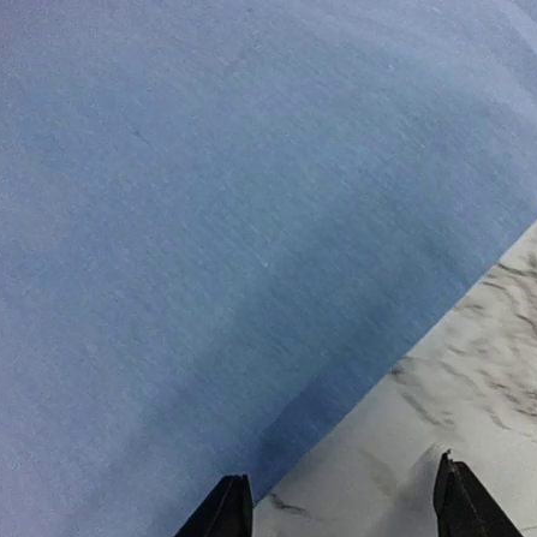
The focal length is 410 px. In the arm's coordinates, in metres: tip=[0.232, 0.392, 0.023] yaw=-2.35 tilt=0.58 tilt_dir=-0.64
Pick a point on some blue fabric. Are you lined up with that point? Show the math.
Blue fabric: pixel (225, 203)
Going straight down, the gripper lands at: (336, 481)
Gap right in the image ≈ -0.029 m
Gap up in the image ≈ 0.075 m
Image right, in the arm's axes = (cos(yaw), sin(yaw)) = (cos(-2.35), sin(-2.35)) = (-0.703, -0.711)
Image up, in the arm's axes = (-sin(yaw), cos(yaw)) = (0.711, -0.703)
Move = gap right × image right + gap up × image up = -0.029 × (-0.703, -0.711) + 0.075 × (0.711, -0.703) = (0.074, -0.032) m
New position = tip + move = (0.232, 0.392) + (0.074, -0.032) = (0.306, 0.360) m
Distance to move = √(0.074² + (-0.032)²) = 0.081 m
Lined up (within 0.02 m)? 0.081 ≥ 0.02, so no
